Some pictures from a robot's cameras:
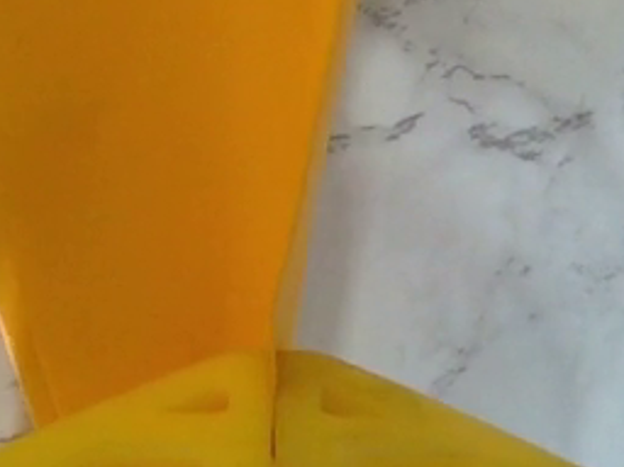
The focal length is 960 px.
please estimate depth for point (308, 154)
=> 10.6cm.
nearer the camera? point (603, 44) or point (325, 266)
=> Point (325, 266).
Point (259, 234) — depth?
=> 10.3cm.
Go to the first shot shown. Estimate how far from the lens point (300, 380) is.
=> 8.5cm.
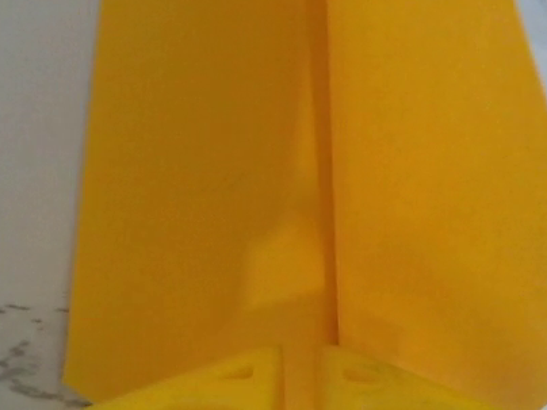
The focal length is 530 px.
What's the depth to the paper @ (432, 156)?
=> 9.1cm.
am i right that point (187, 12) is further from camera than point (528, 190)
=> Nope.
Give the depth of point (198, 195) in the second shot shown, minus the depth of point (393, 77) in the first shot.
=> -3.8cm.
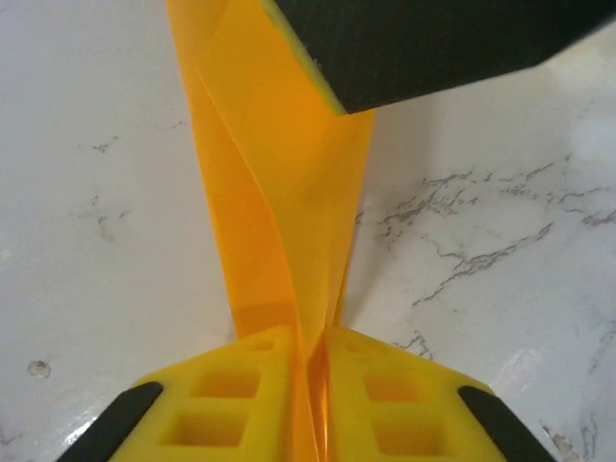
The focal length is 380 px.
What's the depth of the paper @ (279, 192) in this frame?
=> 9.5cm.
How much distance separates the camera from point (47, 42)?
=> 10.1cm.
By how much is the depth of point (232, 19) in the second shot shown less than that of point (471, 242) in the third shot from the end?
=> 5.5cm.
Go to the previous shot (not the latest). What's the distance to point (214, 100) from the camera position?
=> 7.7cm.
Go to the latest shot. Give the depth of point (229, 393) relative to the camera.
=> 7.1cm.
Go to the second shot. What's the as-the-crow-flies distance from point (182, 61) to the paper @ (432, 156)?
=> 4.6cm.
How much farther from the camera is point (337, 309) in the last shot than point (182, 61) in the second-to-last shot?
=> 2.4cm.
